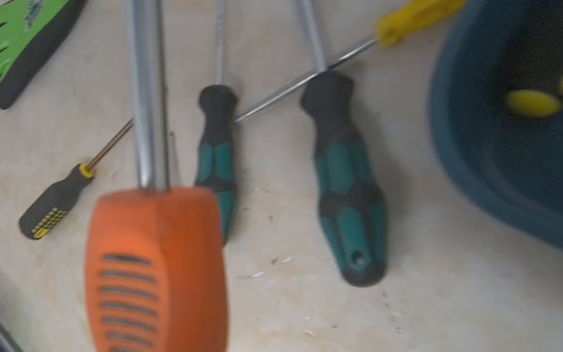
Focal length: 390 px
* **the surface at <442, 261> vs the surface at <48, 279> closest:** surface at <442, 261>
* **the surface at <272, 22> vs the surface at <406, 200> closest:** surface at <406, 200>
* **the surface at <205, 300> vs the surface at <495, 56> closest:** surface at <205, 300>
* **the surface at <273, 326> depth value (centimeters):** 24
